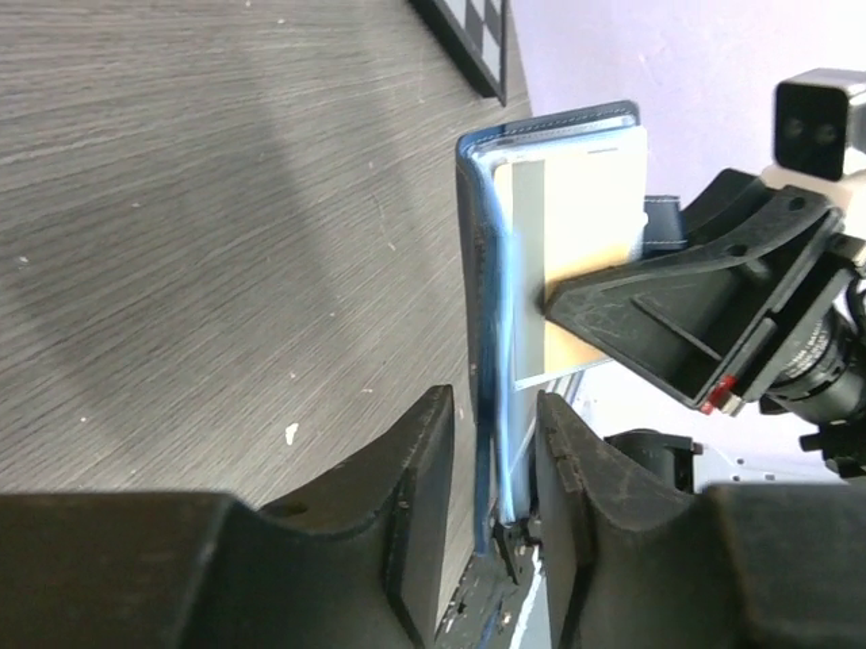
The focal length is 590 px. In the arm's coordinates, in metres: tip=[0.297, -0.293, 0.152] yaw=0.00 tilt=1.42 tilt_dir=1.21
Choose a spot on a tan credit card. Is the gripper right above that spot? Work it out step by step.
Tan credit card: pixel (571, 195)
Where the gripper would land: (125, 425)
Offset right in the picture ≈ 0.039 m
Offset up in the picture ≈ 0.076 m
Picture right, in the arm's axes = (cos(yaw), sin(yaw)) = (cos(0.00), sin(0.00)) = (1.000, 0.000)
Picture up, in the arm's axes = (-sin(yaw), cos(yaw)) = (0.000, 1.000)
Move = offset right × picture right + offset up × picture up = 0.039 × (1.000, 0.000) + 0.076 × (0.000, 1.000) = (0.039, 0.076) m
Goal = tip + move = (0.297, -0.293) + (0.039, 0.076) = (0.336, -0.217) m
Length of the move = √(0.039² + 0.076²) = 0.085 m
Lined up (within 0.02 m)? 0.085 ≥ 0.02, so no
